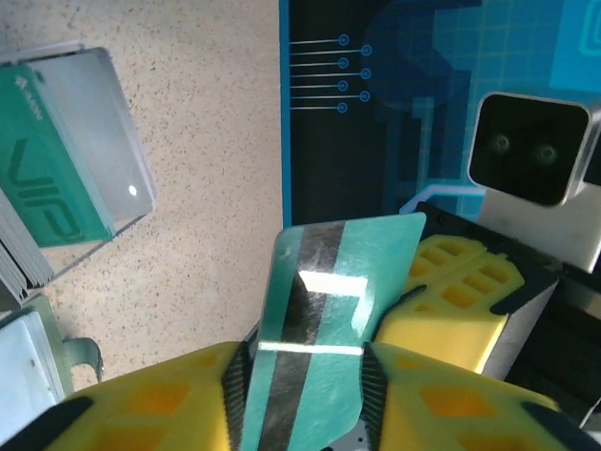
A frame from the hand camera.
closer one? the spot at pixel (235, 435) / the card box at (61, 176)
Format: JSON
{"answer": "spot at pixel (235, 435)"}

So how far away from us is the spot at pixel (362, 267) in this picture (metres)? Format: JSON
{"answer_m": 0.10}

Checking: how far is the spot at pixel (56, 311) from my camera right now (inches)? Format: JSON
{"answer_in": 10}

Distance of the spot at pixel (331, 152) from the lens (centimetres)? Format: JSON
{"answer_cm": 69}

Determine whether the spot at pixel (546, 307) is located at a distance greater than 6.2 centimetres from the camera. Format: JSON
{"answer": true}

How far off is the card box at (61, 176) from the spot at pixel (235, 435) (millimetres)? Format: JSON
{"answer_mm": 156}

